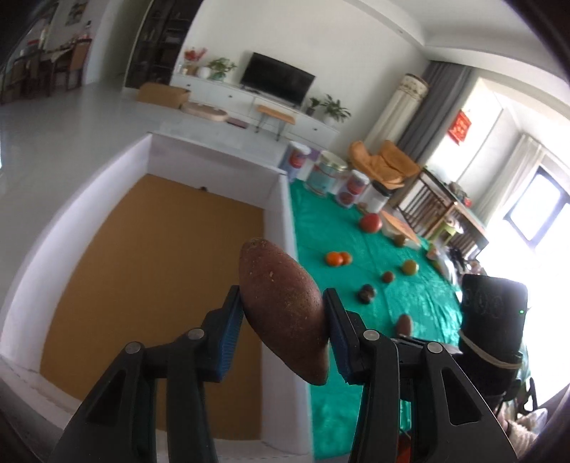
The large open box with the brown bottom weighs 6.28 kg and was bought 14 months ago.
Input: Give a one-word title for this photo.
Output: Grasp
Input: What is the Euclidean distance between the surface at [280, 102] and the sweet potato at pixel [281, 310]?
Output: approximately 118.2in
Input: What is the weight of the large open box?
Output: The large open box weighs 6.28 kg.
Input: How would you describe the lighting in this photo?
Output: Bright, with strong window light
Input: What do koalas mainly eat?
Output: Koalas mainly eat eucalyptus leaves.
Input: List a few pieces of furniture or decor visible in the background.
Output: Television, white cabinet, plants, curtains
